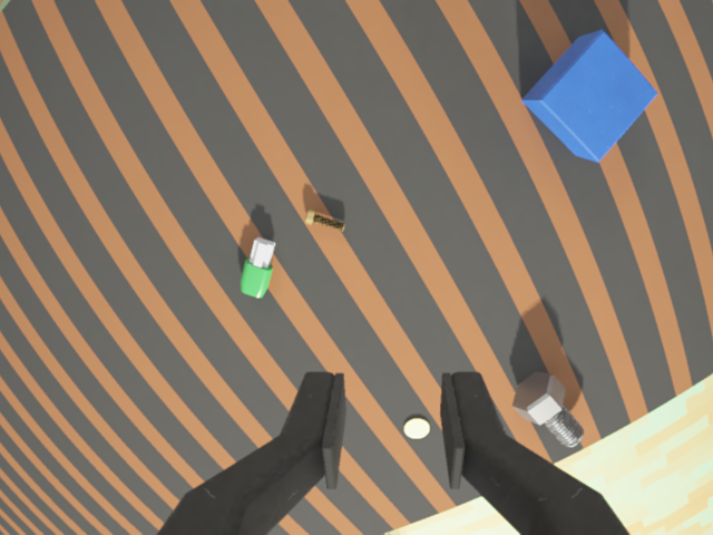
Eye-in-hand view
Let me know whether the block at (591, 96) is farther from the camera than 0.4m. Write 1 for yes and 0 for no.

0

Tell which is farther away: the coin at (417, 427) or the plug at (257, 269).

The coin

